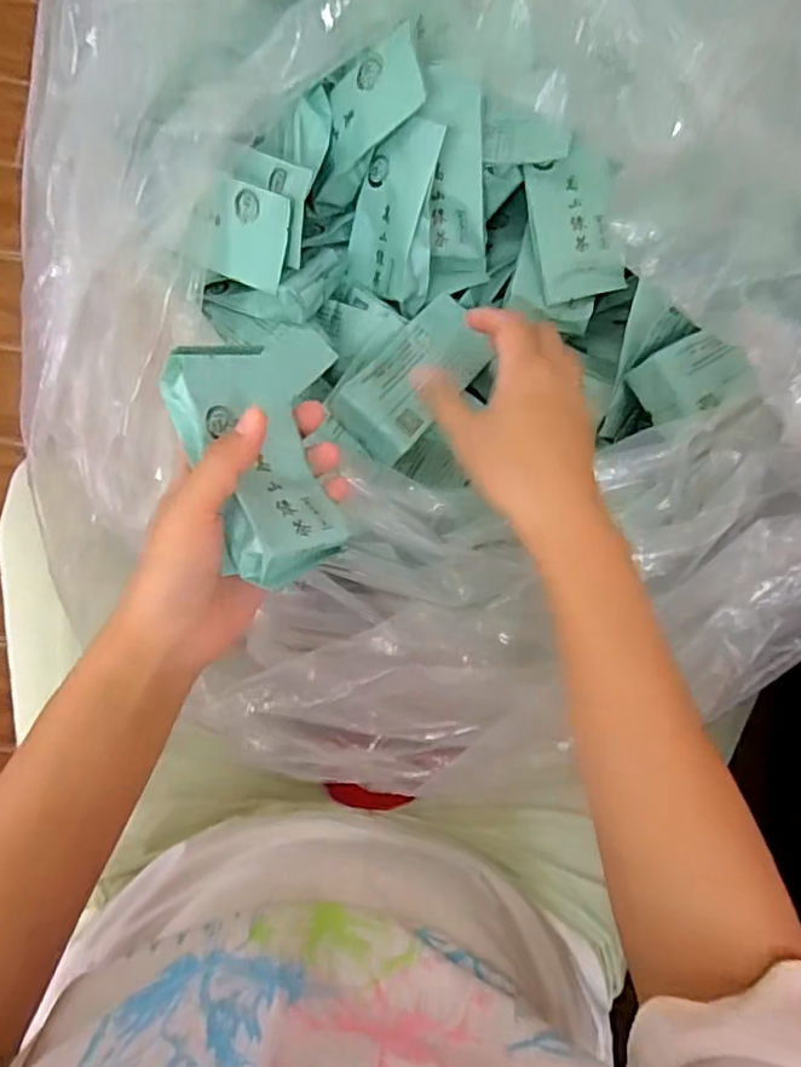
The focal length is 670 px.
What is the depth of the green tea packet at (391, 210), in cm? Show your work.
Edges: (415, 116), (394, 302)
True size ≈ 11.7 cm
Size in pixels = √((415 − 394)² + (302 − 116)²) = 187 px
Depth = focal length × true size ÷ size in pixels = 670 × 11.7 ÷ 187 = 41.9 cm
